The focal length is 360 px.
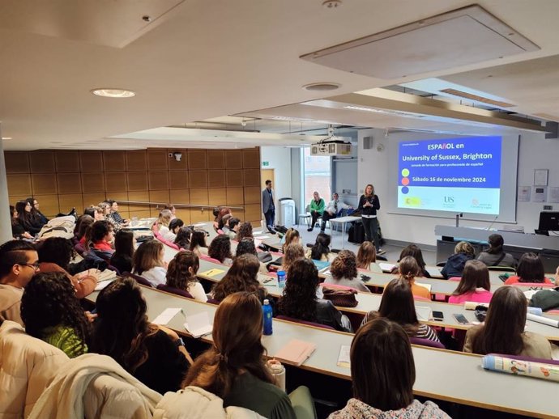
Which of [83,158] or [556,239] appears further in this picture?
[83,158]

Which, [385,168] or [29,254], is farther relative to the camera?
[385,168]

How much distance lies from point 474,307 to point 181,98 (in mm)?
2886

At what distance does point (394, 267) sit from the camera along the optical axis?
15.9ft

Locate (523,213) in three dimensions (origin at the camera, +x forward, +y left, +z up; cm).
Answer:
(779, -524, -10)

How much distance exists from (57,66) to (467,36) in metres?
1.82

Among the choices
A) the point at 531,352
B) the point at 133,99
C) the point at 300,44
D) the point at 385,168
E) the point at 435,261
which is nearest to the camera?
the point at 300,44

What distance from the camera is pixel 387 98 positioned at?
4.10 m

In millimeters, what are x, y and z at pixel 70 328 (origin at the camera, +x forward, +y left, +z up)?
(1803, 1040, -590)

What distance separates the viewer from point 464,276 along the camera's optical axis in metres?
3.37

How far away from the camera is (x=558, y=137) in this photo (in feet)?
23.8

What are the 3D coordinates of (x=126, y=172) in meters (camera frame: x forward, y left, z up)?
(10.56, 4.45, 1.07)

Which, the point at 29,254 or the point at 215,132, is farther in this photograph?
the point at 215,132

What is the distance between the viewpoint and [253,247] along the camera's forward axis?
4664 millimetres

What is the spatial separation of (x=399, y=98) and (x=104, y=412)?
4.20 meters

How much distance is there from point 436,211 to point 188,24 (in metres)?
8.90

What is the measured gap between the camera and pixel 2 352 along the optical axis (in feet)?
4.98

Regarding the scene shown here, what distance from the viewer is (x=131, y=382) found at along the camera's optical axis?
1.26m

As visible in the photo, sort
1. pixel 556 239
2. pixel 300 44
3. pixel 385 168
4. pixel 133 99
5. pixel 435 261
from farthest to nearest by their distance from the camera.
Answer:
pixel 385 168 → pixel 435 261 → pixel 556 239 → pixel 133 99 → pixel 300 44

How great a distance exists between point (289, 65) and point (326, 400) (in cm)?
189

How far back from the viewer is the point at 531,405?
64.2 inches

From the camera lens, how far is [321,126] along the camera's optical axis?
11.1 m

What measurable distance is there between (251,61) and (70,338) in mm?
1617
